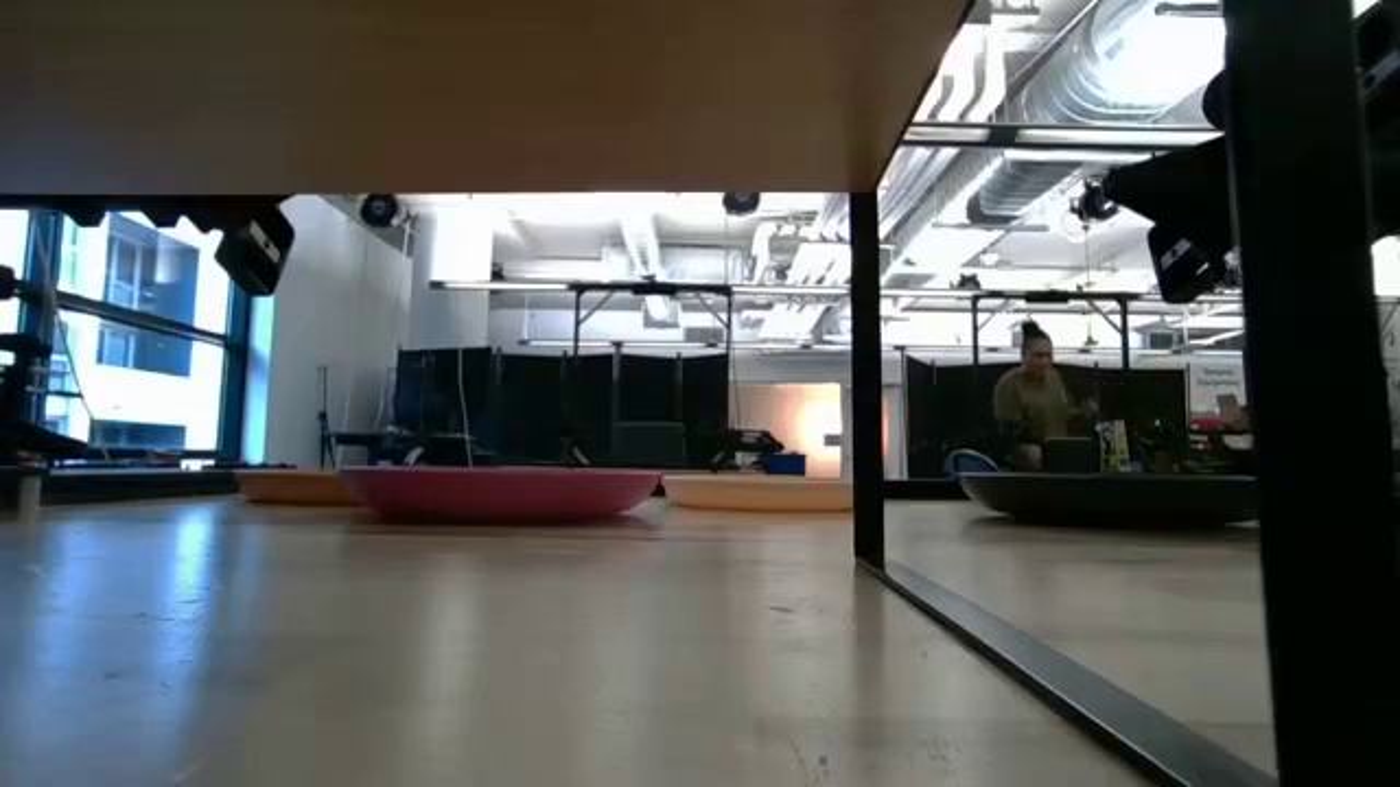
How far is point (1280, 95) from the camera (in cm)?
38.7
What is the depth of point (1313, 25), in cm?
36.6
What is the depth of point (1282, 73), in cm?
38.1
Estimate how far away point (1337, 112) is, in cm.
33.1
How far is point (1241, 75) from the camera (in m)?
0.404
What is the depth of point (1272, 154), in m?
0.352
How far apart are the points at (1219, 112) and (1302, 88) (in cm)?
5.1
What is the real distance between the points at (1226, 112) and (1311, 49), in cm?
5.3
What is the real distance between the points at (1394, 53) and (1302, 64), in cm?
9.1
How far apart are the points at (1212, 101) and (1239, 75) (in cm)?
2.3
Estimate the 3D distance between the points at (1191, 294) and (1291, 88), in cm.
11.8
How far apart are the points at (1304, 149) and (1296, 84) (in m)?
0.057
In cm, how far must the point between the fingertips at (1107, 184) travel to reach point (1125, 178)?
0.9
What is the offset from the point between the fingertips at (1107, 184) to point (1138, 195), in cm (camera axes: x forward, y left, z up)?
-0.7, -1.2, -0.8
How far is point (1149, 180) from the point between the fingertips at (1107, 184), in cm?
1.9
